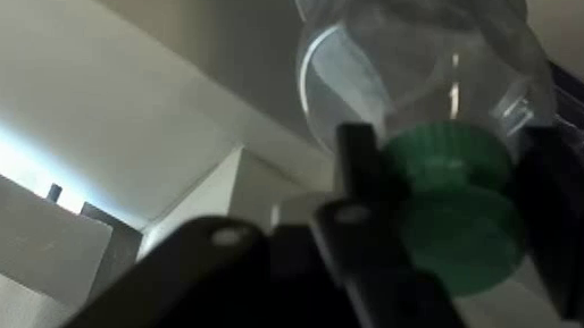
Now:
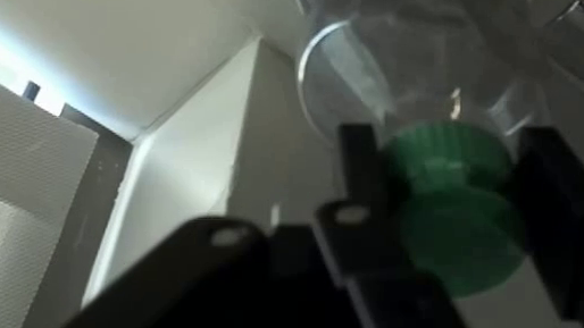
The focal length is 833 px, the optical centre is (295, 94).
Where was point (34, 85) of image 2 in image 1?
[57, 187]
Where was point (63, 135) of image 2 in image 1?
[82, 230]
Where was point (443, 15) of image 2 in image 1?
moved
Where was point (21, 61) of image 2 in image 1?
[44, 167]
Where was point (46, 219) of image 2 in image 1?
[68, 304]
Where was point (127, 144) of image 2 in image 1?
[138, 233]
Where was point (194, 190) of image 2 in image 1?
hidden
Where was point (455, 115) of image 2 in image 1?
moved
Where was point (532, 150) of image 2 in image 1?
on the gripper
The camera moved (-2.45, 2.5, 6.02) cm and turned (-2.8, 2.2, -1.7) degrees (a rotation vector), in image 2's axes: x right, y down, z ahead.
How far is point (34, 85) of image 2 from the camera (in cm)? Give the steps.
Match in image 1: (57, 187)
Lens distortion: small
Without the rotation = (57, 187) rotated by (2.8, -2.2, 1.7) degrees = (21, 139)
Disparity in y = 139 - 85 = 54 px
Pixels from centre = 139 - 94 = 45 px
Depth = (focal length × move down - pixels from centre × move ahead) / disparity = (833 × 2.5 - 45 × 6.02) / 54 = (2082.5 - 270.9) / 54 = 1811.6 / 54 = 33.5 cm
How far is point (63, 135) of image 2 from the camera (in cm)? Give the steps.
Match in image 1: (82, 230)
Lens distortion: small
Without the rotation = (82, 230) rotated by (2.8, -2.2, 1.7) degrees = (46, 183)
Disparity in y = 183 - 135 = 48 px
Pixels from centre = 183 - 94 = 89 px
Depth = (focal length × move down - pixels from centre × move ahead) / disparity = (833 × 2.5 - 89 × 6.02) / 48 = (2082.5 - 535.78) / 48 = 1546.72 / 48 = 32.2 cm
